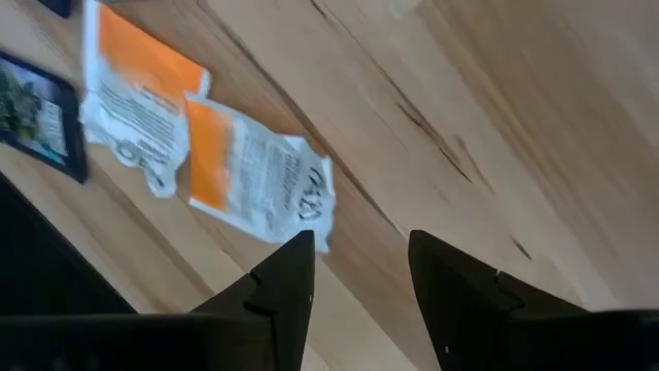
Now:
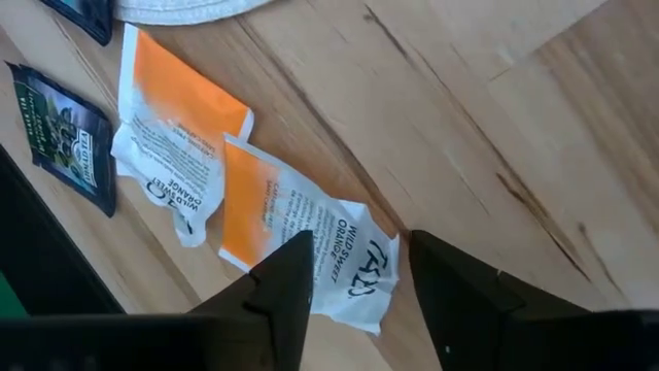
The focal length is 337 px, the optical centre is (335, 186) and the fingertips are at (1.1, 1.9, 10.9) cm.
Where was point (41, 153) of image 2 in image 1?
[6, 129]
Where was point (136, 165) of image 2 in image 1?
[106, 130]
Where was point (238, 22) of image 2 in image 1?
out of view
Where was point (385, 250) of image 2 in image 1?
[322, 173]
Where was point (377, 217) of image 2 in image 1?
[312, 146]
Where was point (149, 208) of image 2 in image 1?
[120, 170]
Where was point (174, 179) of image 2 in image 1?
[143, 139]
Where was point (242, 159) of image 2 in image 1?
[203, 113]
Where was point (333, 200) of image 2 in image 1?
[278, 138]
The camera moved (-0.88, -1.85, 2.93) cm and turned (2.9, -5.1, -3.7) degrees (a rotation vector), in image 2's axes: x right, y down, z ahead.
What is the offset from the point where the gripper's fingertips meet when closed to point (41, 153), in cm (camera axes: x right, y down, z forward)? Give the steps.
In image 1: (6, 129)
Lens distortion: small
With the camera's turn undone = (6, 129) rotated by (-2.9, 5.1, 3.7) degrees = (66, 132)
Shift in x = 66 − 41 = 25 px
Pixels from centre = 66 − 335 = -269 px
Depth = (focal length × move right − pixels from centre × move ahead) ÷ shift = (337 × (-0.88) − (-269) × 2.93) ÷ 25 = (-296.56 − (-788.17)) ÷ 25 = 491.61 ÷ 25 = 19.7 cm
Right of the camera ≈ -17.5 cm
Down from the camera ≈ -2.0 cm
From the fingertips = (right, down, depth) − fingertips = (-17.5, -2.0, 19.7) − (1.1, 1.9, 10.9) = (-18.6, -3.9, 8.8) cm
Would closing now pinch that exact spot? no
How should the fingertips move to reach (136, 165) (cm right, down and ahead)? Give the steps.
In image 1: (106, 130)
Lens distortion: small
With the camera's turn undone = (106, 130) rotated by (-2.9, 5.1, 3.7) degrees = (152, 137)
Shift in y = 137 − 165 = -28 px
Pixels from centre = 137 − 186 = -49 px
Depth = (focal length × move down − pixels from centre × move ahead) ÷ shift = (337 × (-1.85) − (-49) × 2.93) ÷ (-28) = (-623.45 − (-143.57)) ÷ (-28) = -479.88 ÷ (-28) = 17.1 cm
Right of the camera ≈ -10.3 cm
Down from the camera ≈ -1.1 cm
From the fingertips = (right, down, depth) − fingertips = (-10.3, -1.1, 17.1) − (1.1, 1.9, 10.9) = (-11.4, -3.0, 6.2) cm
Would closing now pinch that exact spot? no
